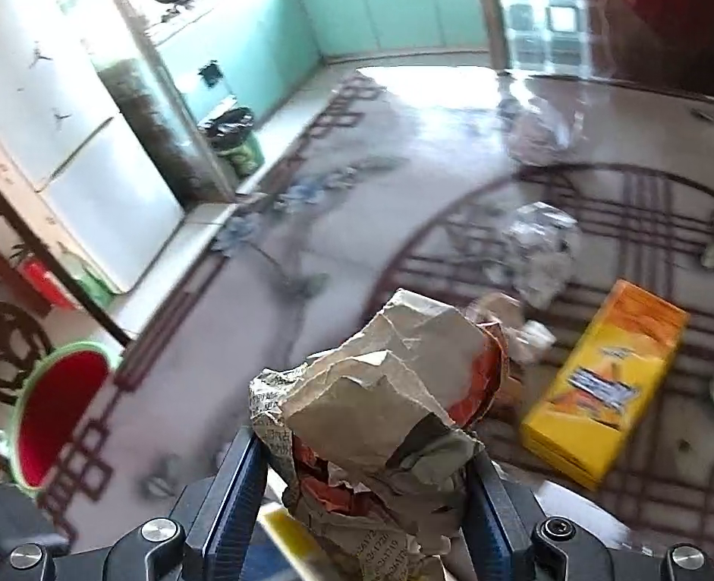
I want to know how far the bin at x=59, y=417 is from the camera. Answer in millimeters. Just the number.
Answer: 616
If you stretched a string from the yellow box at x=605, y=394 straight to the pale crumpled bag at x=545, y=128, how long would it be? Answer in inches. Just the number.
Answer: 10.8
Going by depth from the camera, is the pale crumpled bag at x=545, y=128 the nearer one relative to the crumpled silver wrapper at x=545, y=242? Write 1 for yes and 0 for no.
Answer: 0
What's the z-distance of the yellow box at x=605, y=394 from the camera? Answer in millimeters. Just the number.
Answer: 241
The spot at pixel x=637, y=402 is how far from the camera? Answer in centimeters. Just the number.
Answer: 23.1
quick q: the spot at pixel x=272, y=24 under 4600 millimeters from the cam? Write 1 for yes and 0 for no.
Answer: 1
